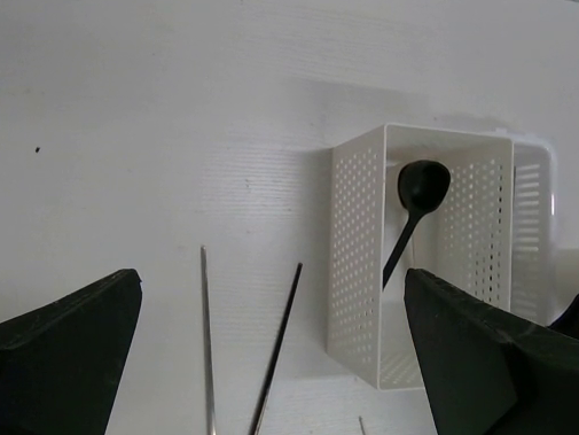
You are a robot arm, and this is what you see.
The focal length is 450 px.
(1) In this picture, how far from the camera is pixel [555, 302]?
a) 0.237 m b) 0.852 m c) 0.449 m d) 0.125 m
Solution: c
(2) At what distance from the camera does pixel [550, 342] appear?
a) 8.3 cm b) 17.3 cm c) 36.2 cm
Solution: a
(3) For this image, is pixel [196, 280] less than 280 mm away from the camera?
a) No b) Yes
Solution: a
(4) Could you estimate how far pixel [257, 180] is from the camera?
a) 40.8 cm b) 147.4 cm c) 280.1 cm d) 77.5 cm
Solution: a
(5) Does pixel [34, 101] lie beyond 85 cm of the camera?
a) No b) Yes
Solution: a
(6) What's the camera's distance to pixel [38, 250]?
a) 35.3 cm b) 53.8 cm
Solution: a
